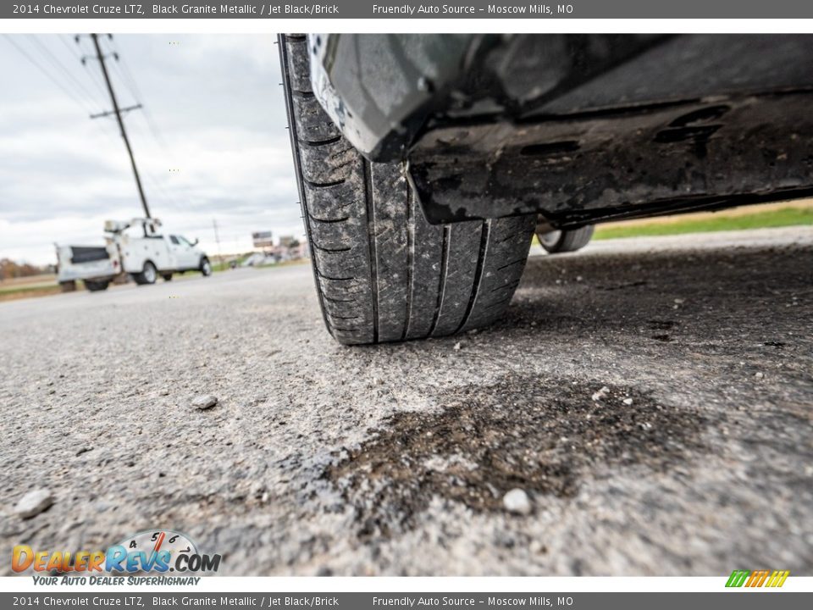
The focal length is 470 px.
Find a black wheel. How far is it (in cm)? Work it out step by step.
Pixel: (389, 236)
Edges: (279, 38), (472, 328)
Apparent span = sqrt((472 - 279)**2 + (328 - 38)**2) = 348 px
True span ~ 42.0 cm
Depth = focal length * true span / apparent span = 470 * 42.0 / 348 = 56.7 cm
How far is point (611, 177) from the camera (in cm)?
37.9
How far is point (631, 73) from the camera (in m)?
0.289
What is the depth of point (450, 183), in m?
0.379
